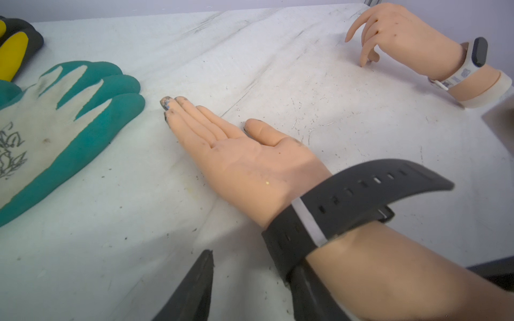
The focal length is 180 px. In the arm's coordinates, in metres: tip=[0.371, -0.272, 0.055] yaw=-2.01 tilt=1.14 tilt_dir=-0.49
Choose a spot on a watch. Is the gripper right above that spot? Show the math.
Watch: at (348, 201)
Where the gripper would land: (247, 271)
Error right in the picture ≈ 0.040 m
Error up in the picture ≈ 0.016 m
Picture right, in the arm's axes = (cos(yaw), sin(yaw)) = (cos(-2.01), sin(-2.01)) = (-0.425, -0.905)
Picture up, in the arm's axes = (-sin(yaw), cos(yaw)) = (0.905, -0.425)
Move = error right * picture right + error up * picture up = 0.040 * (-0.425, -0.905) + 0.016 * (0.905, -0.425) = (-0.003, -0.043) m
Target = tip + move = (0.371, -0.272) + (-0.003, -0.043) = (0.368, -0.315) m
Length of the move = sqrt((-0.003)^2 + (-0.043)^2) = 0.043 m
Lined up (within 0.02 m)? 0.043 >= 0.02, so no
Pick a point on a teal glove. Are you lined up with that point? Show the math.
Teal glove: at (61, 121)
Where the gripper would land: (247, 271)
Error right in the picture ≈ -0.157 m
Error up in the picture ≈ 0.095 m
Picture right, in the arm's axes = (cos(yaw), sin(yaw)) = (cos(-2.01), sin(-2.01)) = (-0.425, -0.905)
Picture up, in the arm's axes = (-sin(yaw), cos(yaw)) = (0.905, -0.425)
Move = error right * picture right + error up * picture up = -0.157 * (-0.425, -0.905) + 0.095 * (0.905, -0.425) = (0.153, 0.102) m
Target = tip + move = (0.371, -0.272) + (0.153, 0.102) = (0.524, -0.170) m
Length of the move = sqrt(0.153^2 + 0.102^2) = 0.184 m
Lined up (within 0.02 m)? 0.184 >= 0.02, so no
